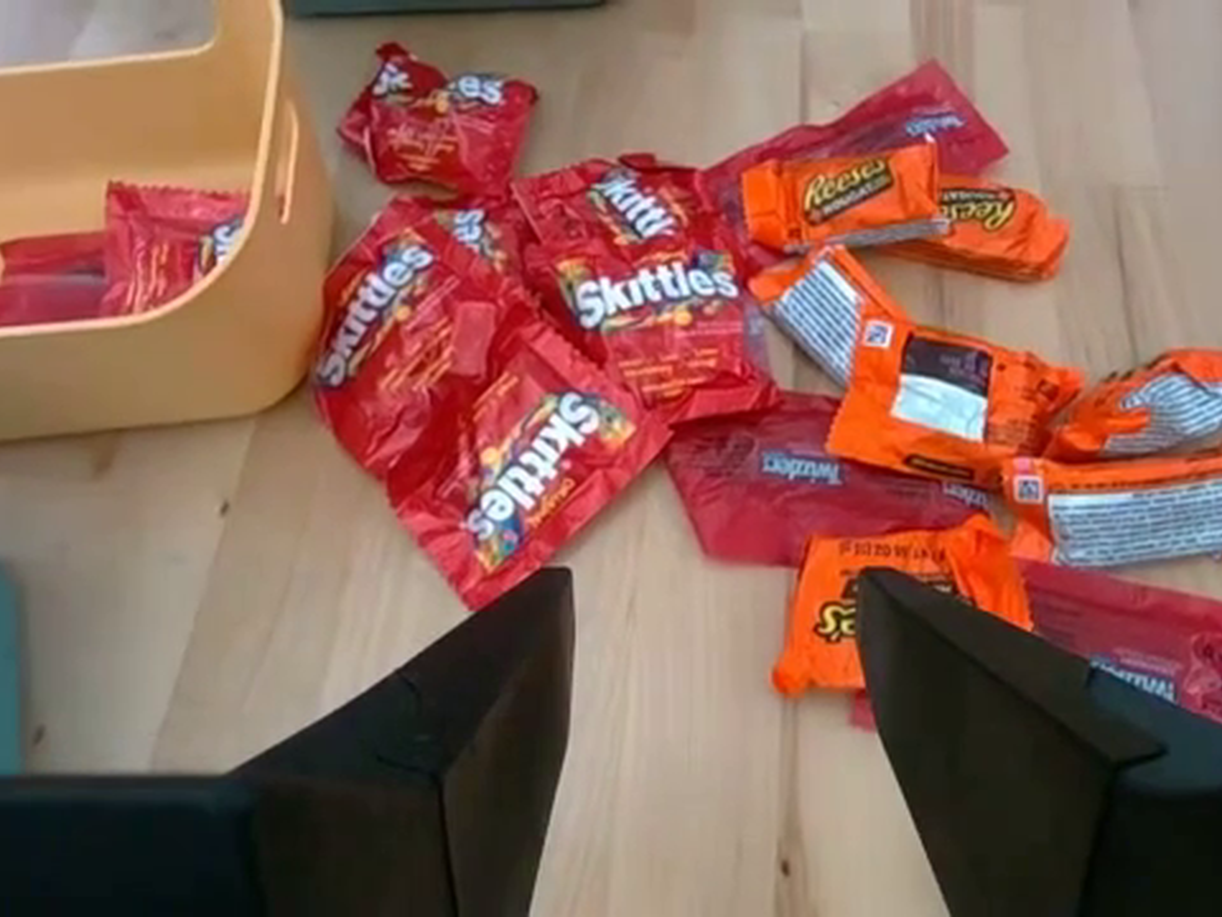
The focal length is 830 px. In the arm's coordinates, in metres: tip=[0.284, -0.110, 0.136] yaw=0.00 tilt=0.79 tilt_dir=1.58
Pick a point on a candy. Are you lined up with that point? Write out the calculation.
Candy: at (775, 495)
Spot straight below the gripper: (689, 745)
Gap right in the image: about 0.028 m
Gap up in the image: about 0.075 m
Image right, in the arm's axes = (cos(yaw), sin(yaw)) = (cos(0.00), sin(0.00)) = (1.000, 0.000)
Image up, in the arm's axes = (-sin(yaw), cos(yaw)) = (0.000, 1.000)
Move = gap right * image right + gap up * image up = 0.028 * (1.000, 0.000) + 0.075 * (0.000, 1.000) = (0.028, 0.075) m
Goal = tip + move = (0.284, -0.110) + (0.028, 0.075) = (0.312, -0.035) m
Length of the move = sqrt(0.028^2 + 0.075^2) = 0.080 m
Lined up (within 0.02 m)? 0.080 >= 0.02, so no
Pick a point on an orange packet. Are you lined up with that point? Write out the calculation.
Orange packet: at (1113, 513)
Spot straight below the gripper: (689, 745)
Gap right in the image: about 0.127 m
Gap up in the image: about 0.063 m
Image right, in the arm's axes = (cos(yaw), sin(yaw)) = (cos(0.00), sin(0.00)) = (1.000, 0.000)
Image up, in the arm's axes = (-sin(yaw), cos(yaw)) = (0.000, 1.000)
Move = gap right * image right + gap up * image up = 0.127 * (1.000, 0.000) + 0.063 * (0.000, 1.000) = (0.127, 0.063) m
Goal = tip + move = (0.284, -0.110) + (0.127, 0.063) = (0.411, -0.047) m
Length of the move = sqrt(0.127^2 + 0.063^2) = 0.142 m
Lined up (within 0.02 m)? 0.142 >= 0.02, so no
